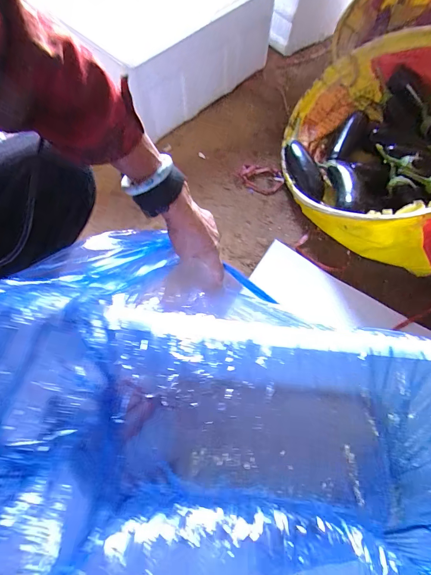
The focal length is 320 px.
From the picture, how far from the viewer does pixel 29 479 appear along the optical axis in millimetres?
221

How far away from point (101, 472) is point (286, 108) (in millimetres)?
1097

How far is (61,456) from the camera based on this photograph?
22.9cm

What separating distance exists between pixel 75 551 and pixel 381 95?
122.8 centimetres

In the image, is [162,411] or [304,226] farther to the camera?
[304,226]

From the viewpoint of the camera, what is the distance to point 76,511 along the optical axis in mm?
220

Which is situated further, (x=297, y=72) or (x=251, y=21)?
(x=297, y=72)

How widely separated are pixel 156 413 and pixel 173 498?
61mm

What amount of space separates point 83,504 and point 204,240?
30.5 cm

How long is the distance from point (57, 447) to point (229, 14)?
1061mm

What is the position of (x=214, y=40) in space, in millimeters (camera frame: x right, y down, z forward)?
(-2, -672, 857)

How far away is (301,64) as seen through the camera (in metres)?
1.075

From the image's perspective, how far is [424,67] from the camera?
894mm

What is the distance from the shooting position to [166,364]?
0.263 meters

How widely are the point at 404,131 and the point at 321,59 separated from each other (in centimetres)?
41.7

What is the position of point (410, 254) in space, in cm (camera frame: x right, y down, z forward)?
(44.1, -7.6, 71.3)

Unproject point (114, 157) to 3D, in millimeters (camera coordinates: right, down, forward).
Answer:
(-101, -131, 316)

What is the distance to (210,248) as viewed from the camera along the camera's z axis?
43.2 centimetres

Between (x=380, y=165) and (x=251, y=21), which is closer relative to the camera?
(x=380, y=165)

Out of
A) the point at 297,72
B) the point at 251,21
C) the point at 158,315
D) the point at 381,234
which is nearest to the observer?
the point at 158,315

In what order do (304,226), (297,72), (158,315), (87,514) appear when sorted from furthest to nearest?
(297,72) → (304,226) → (158,315) → (87,514)

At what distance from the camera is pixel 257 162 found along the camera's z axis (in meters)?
0.890

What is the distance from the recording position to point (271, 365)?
0.283 meters
